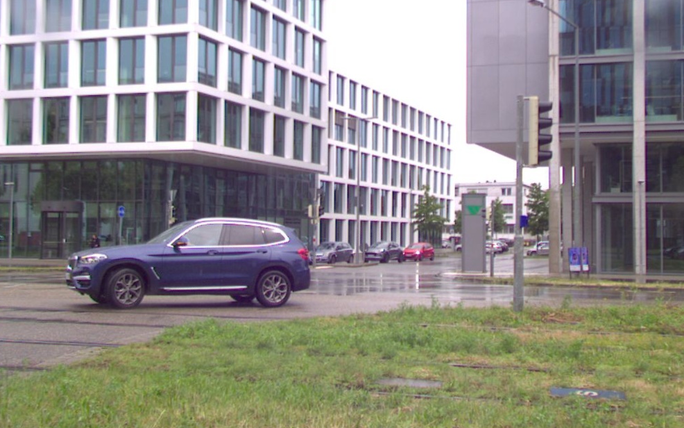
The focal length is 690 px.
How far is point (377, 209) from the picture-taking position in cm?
7484

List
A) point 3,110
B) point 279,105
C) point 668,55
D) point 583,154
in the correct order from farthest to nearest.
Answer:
point 279,105, point 3,110, point 583,154, point 668,55

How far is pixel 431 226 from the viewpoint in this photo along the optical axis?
225 feet

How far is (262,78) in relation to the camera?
157 ft

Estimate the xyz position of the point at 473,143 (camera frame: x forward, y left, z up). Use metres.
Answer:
(37.36, -7.14, 3.72)

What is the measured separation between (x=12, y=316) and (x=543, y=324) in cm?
858

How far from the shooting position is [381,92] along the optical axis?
75458mm

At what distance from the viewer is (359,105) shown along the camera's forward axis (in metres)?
70.5

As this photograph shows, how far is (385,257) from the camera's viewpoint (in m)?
48.1

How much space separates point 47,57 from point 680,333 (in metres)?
42.9

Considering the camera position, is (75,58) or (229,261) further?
(75,58)

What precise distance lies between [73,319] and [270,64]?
127 feet

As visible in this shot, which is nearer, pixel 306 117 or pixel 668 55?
pixel 668 55

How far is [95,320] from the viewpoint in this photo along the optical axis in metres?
11.1

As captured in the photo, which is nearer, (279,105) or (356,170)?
(279,105)

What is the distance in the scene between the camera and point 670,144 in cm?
3595

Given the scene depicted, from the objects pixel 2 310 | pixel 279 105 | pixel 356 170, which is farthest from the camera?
pixel 356 170

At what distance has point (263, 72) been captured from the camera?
48.0m

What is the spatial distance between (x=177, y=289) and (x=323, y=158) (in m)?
42.5

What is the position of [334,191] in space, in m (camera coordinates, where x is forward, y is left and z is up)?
(65.44, 0.72, 2.05)

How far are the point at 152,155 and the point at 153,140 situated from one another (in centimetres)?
90

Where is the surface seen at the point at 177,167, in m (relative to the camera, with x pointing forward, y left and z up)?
(47.08, 11.16, 3.11)

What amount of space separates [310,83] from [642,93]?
25638mm
